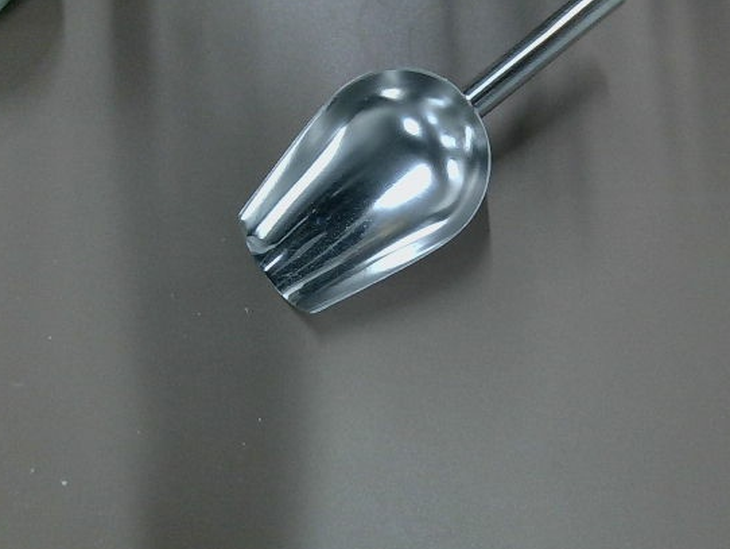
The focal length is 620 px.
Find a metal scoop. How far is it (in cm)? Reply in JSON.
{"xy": [371, 186], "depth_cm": 33.0}
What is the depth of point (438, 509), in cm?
34.3
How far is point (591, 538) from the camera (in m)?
0.34
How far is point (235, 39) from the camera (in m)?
0.36
